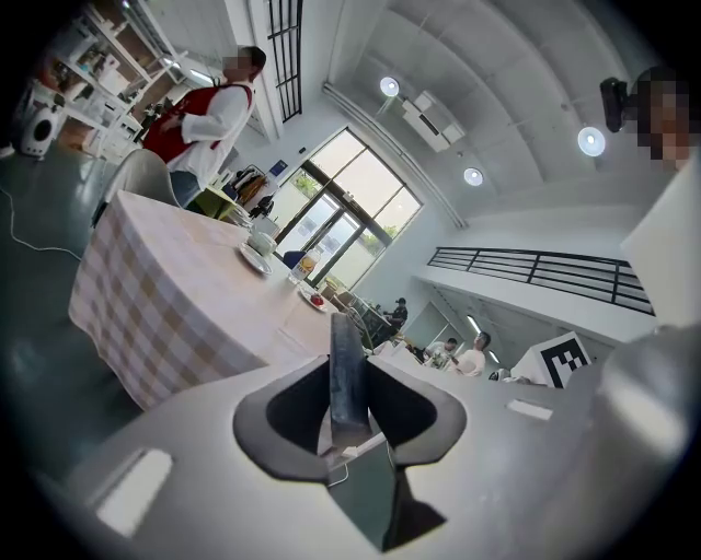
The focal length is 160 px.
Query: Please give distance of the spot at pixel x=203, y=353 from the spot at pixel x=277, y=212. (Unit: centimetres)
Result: 467.9
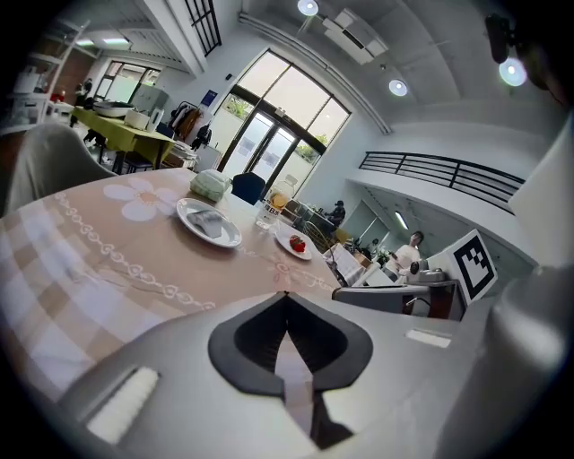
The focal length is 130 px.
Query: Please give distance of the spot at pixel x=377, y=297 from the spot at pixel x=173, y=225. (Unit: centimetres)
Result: 31.5
